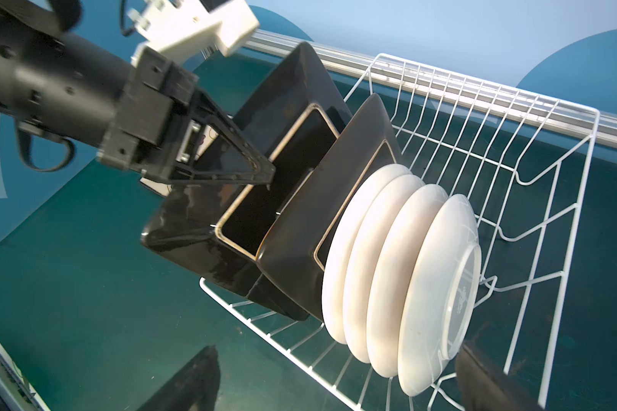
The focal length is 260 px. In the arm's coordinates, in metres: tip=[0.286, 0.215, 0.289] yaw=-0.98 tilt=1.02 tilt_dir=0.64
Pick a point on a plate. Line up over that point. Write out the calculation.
Plate: at (443, 284)
Where the gripper would land: (348, 371)
Error right in the image: about 0.086 m
Error up in the image: about 0.056 m
Image right, in the arm's axes = (cos(yaw), sin(yaw)) = (cos(-0.98), sin(-0.98)) = (0.557, -0.830)
Image up, in the arm's axes = (-sin(yaw), cos(yaw)) = (0.830, 0.557)
Move = error right * image right + error up * image up = 0.086 * (0.557, -0.830) + 0.056 * (0.830, 0.557) = (0.094, -0.040) m
New position = tip + move = (0.286, 0.215) + (0.094, -0.040) = (0.380, 0.175) m
Length of the move = sqrt(0.094^2 + (-0.040)^2) = 0.102 m
Lined up before the move (within 0.02 m)? 0.102 >= 0.02, so no
